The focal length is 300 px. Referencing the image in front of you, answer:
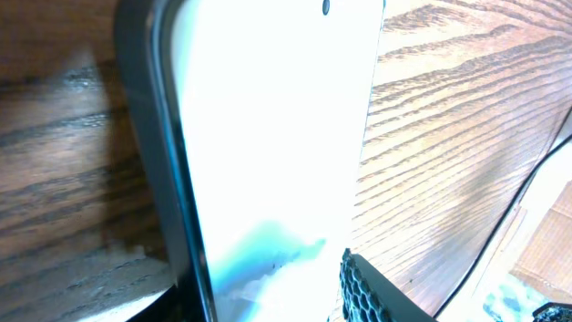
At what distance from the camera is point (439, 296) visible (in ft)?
1.12

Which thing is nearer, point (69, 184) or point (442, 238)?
point (69, 184)

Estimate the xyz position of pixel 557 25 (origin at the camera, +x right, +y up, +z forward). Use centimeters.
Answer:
(17.7, 8.8, 19.1)

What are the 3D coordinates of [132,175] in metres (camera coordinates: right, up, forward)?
(-0.035, -0.003, 0.067)

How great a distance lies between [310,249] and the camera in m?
0.10

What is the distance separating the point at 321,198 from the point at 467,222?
239mm

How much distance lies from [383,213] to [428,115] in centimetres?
5.4

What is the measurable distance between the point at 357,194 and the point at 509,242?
0.50 meters

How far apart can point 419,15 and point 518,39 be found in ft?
0.34

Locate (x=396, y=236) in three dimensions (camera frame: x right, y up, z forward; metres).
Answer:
(0.068, -0.046, 0.181)

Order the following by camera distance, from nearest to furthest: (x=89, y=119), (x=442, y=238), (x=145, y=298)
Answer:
(x=89, y=119) → (x=145, y=298) → (x=442, y=238)

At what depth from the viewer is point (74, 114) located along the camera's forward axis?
56 millimetres

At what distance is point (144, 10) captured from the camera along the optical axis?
5.0 centimetres

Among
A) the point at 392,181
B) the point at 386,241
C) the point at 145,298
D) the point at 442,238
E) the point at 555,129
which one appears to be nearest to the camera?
the point at 145,298

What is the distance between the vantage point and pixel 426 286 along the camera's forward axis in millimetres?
285

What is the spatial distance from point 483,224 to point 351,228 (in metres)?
0.26

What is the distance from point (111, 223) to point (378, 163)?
0.337 ft

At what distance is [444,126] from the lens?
154 millimetres

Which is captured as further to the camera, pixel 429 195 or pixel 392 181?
pixel 429 195

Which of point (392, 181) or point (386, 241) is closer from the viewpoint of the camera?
point (392, 181)

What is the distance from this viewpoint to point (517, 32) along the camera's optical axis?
0.523 feet

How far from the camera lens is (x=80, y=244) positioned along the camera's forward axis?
2.63 inches

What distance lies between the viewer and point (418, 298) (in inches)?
11.28
